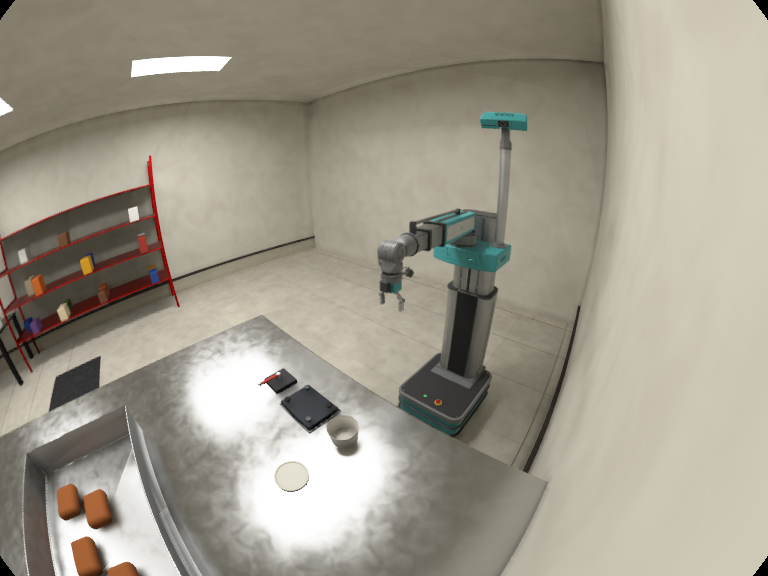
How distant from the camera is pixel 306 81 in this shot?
10.870 ft

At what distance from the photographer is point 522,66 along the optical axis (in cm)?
221.5

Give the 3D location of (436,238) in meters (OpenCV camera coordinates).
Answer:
(0.197, -0.185, 1.034)

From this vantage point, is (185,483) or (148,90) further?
(148,90)

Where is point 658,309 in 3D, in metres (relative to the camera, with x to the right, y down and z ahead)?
(0.424, 0.033, 0.288)

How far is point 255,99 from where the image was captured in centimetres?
379.7

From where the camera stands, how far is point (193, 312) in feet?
10.604

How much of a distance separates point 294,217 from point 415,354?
394.4cm

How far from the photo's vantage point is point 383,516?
1.797 ft

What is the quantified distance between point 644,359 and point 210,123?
5.239 meters

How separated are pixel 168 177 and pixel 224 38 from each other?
2.528 metres

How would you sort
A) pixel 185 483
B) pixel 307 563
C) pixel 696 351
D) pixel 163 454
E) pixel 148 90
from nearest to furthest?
1. pixel 696 351
2. pixel 307 563
3. pixel 185 483
4. pixel 163 454
5. pixel 148 90

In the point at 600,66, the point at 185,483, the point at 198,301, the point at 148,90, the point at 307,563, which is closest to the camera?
the point at 307,563

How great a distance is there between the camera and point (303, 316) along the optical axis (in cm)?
319.4

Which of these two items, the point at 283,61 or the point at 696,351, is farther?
the point at 283,61

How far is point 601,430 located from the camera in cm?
37.1

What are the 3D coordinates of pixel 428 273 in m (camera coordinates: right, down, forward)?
(0.657, -0.214, 4.130)

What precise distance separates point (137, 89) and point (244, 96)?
6.366 feet

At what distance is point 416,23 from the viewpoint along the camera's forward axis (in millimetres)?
1737

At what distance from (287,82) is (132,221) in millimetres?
2915

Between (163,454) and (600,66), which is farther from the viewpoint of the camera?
(600,66)

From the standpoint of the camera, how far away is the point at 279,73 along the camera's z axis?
280.8 centimetres

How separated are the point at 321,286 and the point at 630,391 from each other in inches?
153.31
